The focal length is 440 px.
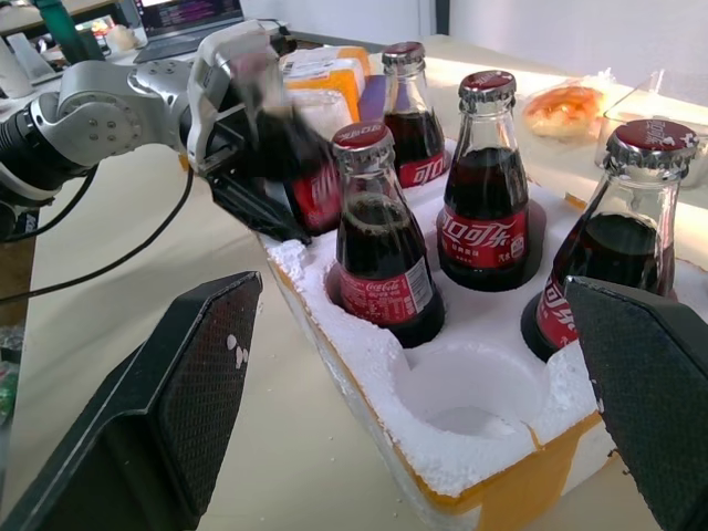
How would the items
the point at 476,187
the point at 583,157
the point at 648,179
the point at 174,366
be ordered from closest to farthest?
the point at 174,366 < the point at 648,179 < the point at 476,187 < the point at 583,157

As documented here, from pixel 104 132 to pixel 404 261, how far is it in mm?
240

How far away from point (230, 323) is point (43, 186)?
327 millimetres

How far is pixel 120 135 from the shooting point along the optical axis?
0.314 meters

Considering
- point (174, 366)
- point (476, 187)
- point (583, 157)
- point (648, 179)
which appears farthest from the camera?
point (583, 157)

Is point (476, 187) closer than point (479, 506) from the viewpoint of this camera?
No

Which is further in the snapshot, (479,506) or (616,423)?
(479,506)

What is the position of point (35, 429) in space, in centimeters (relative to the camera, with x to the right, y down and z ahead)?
(-23.5, 12.4, 32.5)

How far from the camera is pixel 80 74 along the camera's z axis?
0.304 metres

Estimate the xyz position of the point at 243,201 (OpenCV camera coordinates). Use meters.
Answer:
(-0.068, -0.041, 0.281)

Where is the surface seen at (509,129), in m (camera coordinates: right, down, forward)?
(0.083, -0.070, 0.226)

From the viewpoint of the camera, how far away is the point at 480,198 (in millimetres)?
237

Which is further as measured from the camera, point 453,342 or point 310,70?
point 310,70

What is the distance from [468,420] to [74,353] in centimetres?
33.2

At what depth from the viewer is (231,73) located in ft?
0.809

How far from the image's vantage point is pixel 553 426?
0.547 ft

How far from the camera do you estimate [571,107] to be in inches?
19.72

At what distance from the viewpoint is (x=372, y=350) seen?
21.3 centimetres

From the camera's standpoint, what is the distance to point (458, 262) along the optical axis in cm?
26.3

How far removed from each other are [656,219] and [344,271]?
0.460ft

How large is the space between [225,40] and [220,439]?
0.786 feet

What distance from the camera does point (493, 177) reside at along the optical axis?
0.766ft

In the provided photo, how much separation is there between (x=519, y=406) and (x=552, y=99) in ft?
1.386
